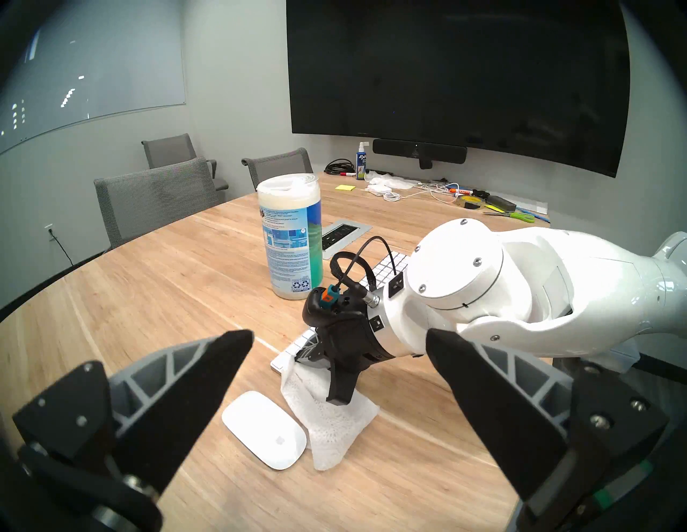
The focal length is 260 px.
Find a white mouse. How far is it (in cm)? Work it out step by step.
Pixel: (263, 427)
Opposite edges: (248, 448), (283, 410)
Span in the image = √((283 − 248)² + (448 − 410)²) = 52 px
Actual span ≈ 5.7 cm
Depth = focal length × actual span / span in the image = 260 × 5.7 / 52 = 28.5 cm
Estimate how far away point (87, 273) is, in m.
0.575
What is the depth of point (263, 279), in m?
0.564
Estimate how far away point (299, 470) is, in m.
0.255
